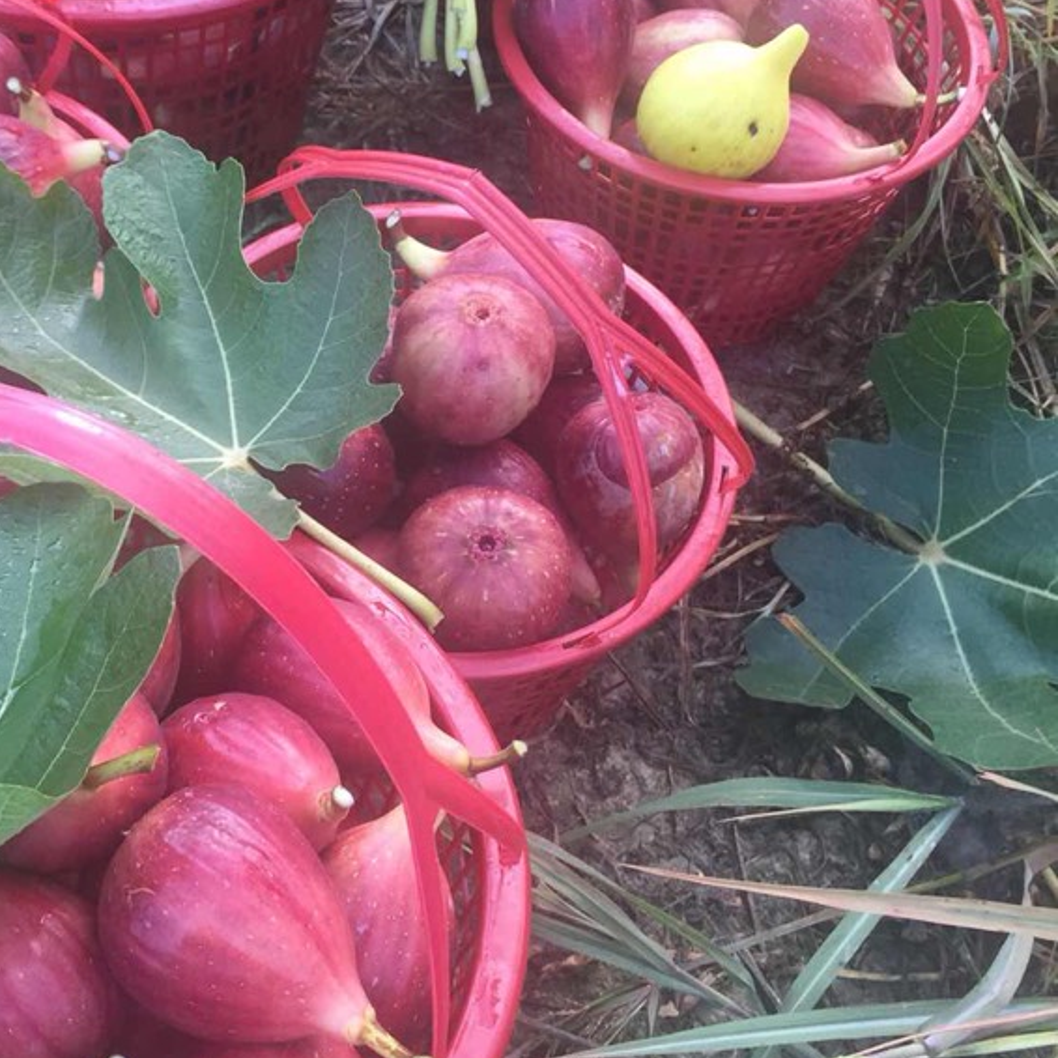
What depth would a depth sensor at the camera report for the yellow fig near <720, 105>? Answer in a sentence.
=> The camera sees the yellow fig near <720, 105> at a depth of 26.3 inches.
Who is nearer to the camera, the spot at pixel <690, 658> or the spot at pixel <232, 443>? Answer in a sentence.
=> Of the spot at pixel <232, 443> and the spot at pixel <690, 658>, the one nearer the lens is the spot at pixel <232, 443>.
From the yellow fig near <720, 105>, how far is the spot at pixel <690, 658>? Answer in a sentence.
=> The yellow fig near <720, 105> and the spot at pixel <690, 658> are 7.8 inches apart.
depth of the spot at pixel <1040, 350>
Answer in a sentence.
=> Relative to the camera, the spot at pixel <1040, 350> sits at a depth of 30.2 inches.
what depth is the spot at pixel <597, 2> at
Answer in a sentence.
=> The depth at the spot at pixel <597, 2> is 27.8 inches.
What distance separates the spot at pixel <1040, 350> from the spot at pixel <597, 2>? Answer in a sentence.
=> Taking depth into account, the spot at pixel <1040, 350> and the spot at pixel <597, 2> are 9.1 inches apart.
